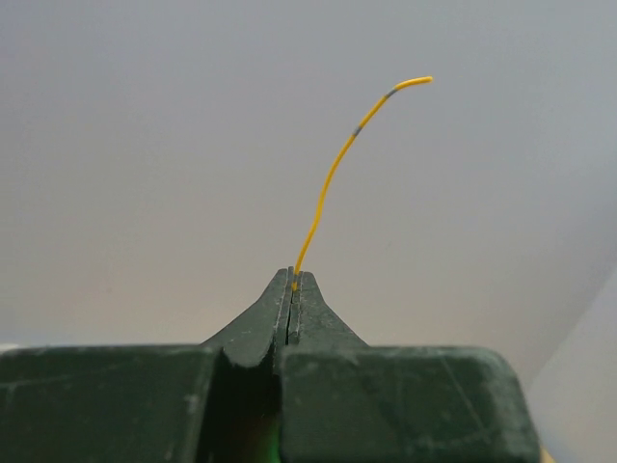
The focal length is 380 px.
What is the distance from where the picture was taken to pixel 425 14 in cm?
52.3

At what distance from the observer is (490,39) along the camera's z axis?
0.551 meters

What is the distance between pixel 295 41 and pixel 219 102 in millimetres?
133

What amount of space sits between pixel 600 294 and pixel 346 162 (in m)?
0.673

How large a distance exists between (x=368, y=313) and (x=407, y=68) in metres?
0.439

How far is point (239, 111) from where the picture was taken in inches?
21.09

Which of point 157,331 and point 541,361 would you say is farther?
point 541,361

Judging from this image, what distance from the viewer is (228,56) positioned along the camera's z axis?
19.83 inches

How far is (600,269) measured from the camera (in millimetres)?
802

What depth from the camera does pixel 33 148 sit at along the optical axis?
0.507 m

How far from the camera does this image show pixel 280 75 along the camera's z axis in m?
0.525

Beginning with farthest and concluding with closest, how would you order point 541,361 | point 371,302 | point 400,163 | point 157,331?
1. point 541,361
2. point 371,302
3. point 157,331
4. point 400,163

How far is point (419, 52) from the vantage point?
0.543m

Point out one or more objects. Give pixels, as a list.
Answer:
- single orange-yellow cable (330, 177)

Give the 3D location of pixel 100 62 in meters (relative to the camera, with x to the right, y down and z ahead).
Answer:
(-0.270, -0.224, 0.479)

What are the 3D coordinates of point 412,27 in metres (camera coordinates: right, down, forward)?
(0.142, -0.295, 0.527)

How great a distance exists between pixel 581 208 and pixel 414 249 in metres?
0.345
